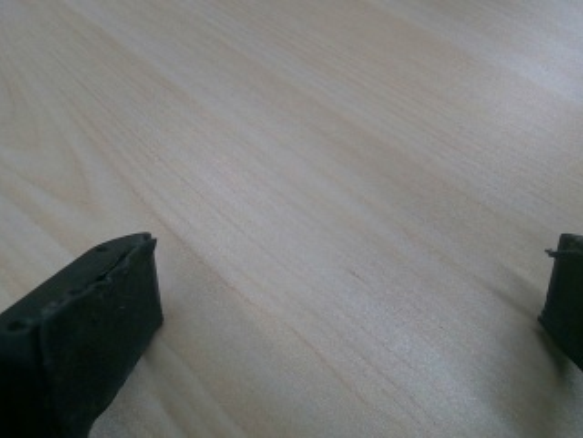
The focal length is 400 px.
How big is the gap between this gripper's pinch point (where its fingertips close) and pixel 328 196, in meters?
0.014

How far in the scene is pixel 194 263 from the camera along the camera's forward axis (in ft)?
0.345

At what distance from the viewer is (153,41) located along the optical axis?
15.0 cm

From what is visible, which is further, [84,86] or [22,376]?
[84,86]

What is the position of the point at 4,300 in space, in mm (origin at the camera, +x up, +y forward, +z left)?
(-20, 103, 72)

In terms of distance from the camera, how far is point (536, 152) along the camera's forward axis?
0.387 ft

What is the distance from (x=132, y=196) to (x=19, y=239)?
1.23 inches

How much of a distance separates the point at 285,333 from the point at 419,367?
0.032 m

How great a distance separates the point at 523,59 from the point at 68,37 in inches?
6.66

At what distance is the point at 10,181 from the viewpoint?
121 millimetres

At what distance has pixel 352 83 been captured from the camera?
0.444 ft

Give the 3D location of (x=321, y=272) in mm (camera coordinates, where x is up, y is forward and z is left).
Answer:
(-14, 102, -8)

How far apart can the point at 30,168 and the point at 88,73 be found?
0.137 feet

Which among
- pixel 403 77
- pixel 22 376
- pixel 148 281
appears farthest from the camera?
pixel 403 77

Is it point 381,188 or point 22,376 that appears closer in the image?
point 22,376

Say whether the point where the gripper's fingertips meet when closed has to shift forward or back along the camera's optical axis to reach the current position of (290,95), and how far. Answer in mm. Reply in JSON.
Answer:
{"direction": "forward", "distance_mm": 22}

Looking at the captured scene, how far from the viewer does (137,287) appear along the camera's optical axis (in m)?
0.076

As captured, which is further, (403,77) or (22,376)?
(403,77)

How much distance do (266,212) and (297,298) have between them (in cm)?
2.6

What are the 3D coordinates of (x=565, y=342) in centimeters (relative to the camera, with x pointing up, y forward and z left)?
(-2.5, 7.6, -5.5)

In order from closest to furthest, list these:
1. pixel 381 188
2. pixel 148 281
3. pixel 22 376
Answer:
pixel 22 376 < pixel 148 281 < pixel 381 188

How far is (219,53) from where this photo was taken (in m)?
0.146

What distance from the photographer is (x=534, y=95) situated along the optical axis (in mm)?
129

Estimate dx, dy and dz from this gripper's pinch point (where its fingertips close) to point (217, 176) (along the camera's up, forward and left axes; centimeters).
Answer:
(1.9, 0.7, 3.7)

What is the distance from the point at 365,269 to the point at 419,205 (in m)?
0.026

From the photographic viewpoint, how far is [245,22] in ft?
0.504

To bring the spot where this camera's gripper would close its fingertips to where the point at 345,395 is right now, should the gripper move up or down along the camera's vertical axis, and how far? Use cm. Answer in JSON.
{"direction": "down", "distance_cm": 3.3}
